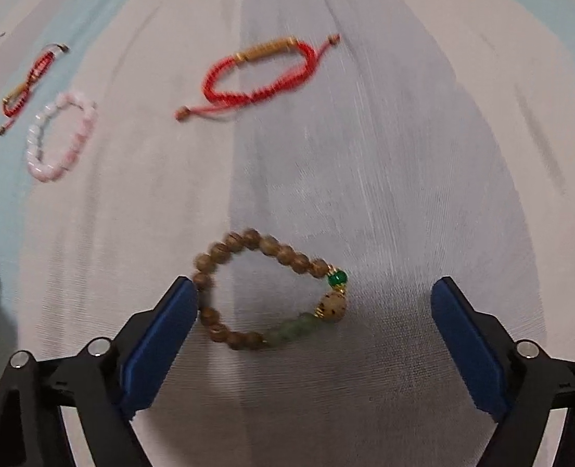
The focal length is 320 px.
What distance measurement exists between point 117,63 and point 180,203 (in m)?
0.150

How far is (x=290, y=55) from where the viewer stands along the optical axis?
0.182 metres

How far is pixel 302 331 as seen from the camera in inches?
5.16

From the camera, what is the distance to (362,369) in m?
0.124

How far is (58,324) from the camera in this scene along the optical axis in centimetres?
13.8

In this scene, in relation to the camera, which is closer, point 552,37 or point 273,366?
point 273,366

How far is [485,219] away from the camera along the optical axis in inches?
5.39

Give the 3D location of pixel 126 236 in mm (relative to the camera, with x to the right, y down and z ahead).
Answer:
(-83, 4, 150)

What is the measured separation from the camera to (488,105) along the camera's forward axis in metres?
0.158

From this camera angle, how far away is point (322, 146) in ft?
0.516

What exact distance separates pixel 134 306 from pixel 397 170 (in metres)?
0.144

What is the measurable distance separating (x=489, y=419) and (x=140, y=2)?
427mm

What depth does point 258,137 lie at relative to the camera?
16.2cm

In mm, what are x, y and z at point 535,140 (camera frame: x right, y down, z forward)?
(151, -53, 147)

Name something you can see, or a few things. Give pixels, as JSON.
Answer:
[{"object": "brown bead bracelet", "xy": [204, 310]}]

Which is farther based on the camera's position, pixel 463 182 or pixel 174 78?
pixel 174 78

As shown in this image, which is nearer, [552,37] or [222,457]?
[222,457]

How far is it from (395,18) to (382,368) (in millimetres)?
233
